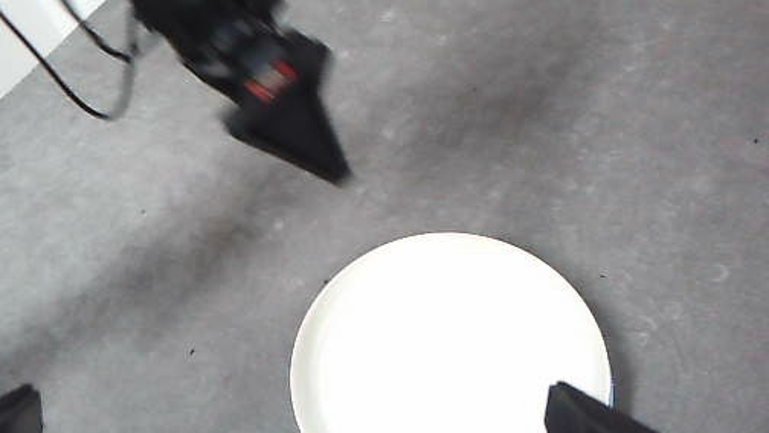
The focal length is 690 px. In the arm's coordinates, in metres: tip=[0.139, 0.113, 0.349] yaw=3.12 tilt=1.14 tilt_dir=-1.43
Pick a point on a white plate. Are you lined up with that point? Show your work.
White plate: at (431, 349)
Going straight down, the gripper lands: below the picture
Gap right in the picture ≈ -0.006 m
Gap up in the picture ≈ 0.207 m
Picture right, in the arm's axes = (cos(yaw), sin(yaw)) = (cos(3.12), sin(3.12)) = (-1.000, 0.022)
Picture up, in the arm's axes = (-sin(yaw), cos(yaw)) = (-0.022, -1.000)
Move = gap right × picture right + gap up × picture up = -0.006 × (-1.000, 0.022) + 0.207 × (-0.022, -1.000) = (0.001, -0.207) m
Target = tip + move = (0.139, 0.113) + (0.001, -0.207) = (0.140, -0.094) m
Length of the move = √(0.001² + (-0.207)²) = 0.207 m
Lined up (within 0.02 m)? 0.207 ≥ 0.02, so no
